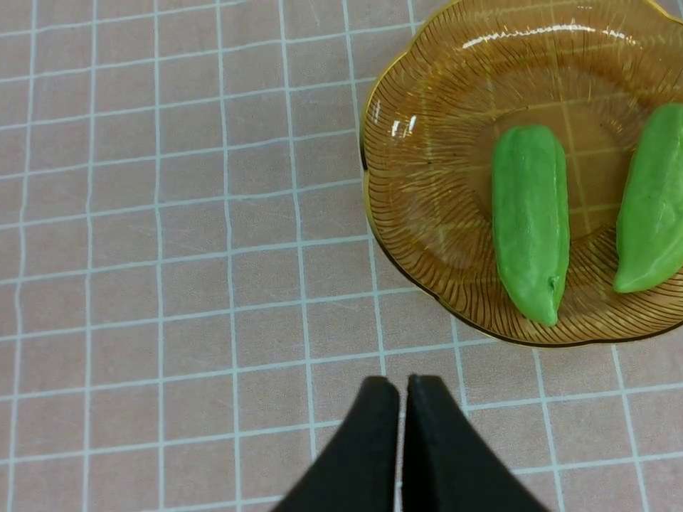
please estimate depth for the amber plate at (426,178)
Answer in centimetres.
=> 43.0 centimetres.
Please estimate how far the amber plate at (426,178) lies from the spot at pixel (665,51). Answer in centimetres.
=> 17.4 centimetres.
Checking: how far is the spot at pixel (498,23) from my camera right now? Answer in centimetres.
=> 41.9 centimetres.
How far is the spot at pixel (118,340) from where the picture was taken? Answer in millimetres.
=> 430 millimetres.
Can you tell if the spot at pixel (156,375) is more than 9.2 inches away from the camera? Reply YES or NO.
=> YES.
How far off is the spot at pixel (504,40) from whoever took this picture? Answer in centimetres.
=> 42.6 centimetres.
